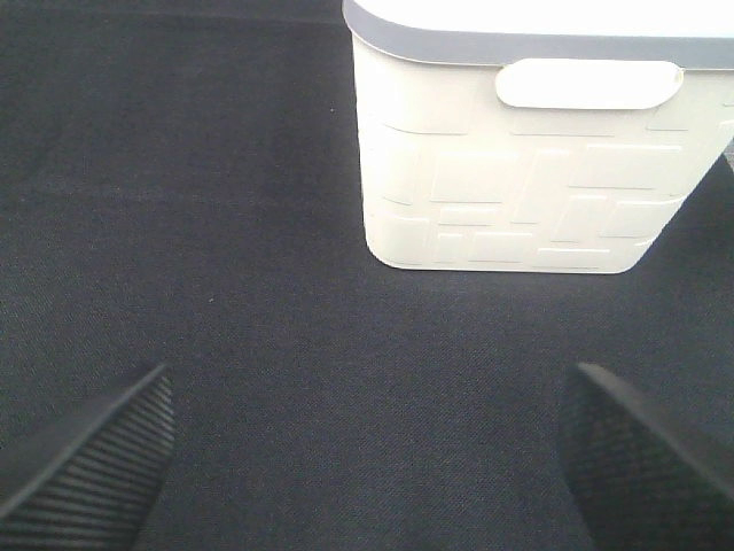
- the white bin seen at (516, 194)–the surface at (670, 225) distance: 18.5 cm
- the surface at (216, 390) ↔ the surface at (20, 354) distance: 12.6 cm
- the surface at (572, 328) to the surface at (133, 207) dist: 32.7 cm
